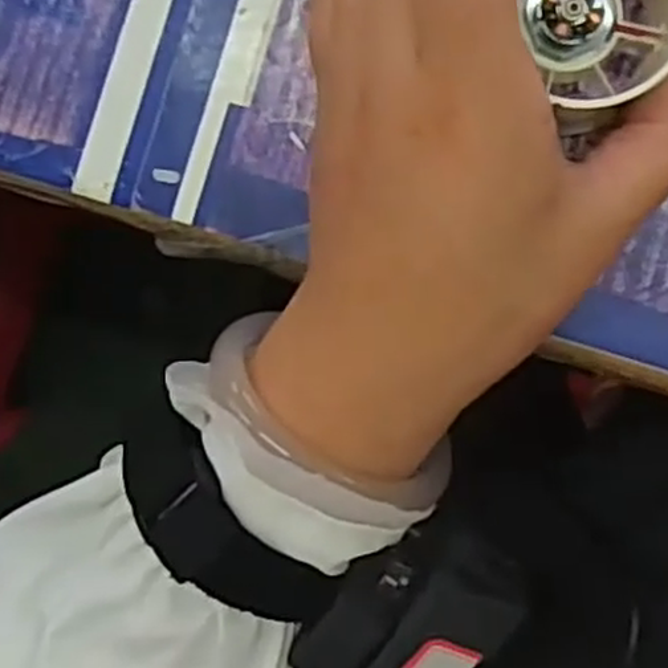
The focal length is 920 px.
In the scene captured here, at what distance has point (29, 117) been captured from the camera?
268 millimetres

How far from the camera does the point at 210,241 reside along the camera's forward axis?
0.875 ft

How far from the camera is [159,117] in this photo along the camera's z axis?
0.864 feet

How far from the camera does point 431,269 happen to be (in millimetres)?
199

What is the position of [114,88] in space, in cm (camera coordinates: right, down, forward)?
(-6.5, -7.3, 26.5)

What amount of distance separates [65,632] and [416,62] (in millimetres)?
171

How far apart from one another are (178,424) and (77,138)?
0.304 feet

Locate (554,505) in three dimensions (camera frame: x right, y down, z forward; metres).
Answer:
(0.072, 0.054, 0.308)

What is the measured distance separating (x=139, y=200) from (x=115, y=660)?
0.123m

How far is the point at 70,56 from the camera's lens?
265 millimetres

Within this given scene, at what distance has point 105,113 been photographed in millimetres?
266

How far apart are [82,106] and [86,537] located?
0.122 metres

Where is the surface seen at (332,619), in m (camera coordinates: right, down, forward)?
(0.000, 0.070, 0.241)

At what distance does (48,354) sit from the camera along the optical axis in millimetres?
1003

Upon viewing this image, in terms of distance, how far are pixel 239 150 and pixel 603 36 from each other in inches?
4.15

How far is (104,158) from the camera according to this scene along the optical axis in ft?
0.877

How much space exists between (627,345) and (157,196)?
0.139 meters

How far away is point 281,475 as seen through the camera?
0.733ft
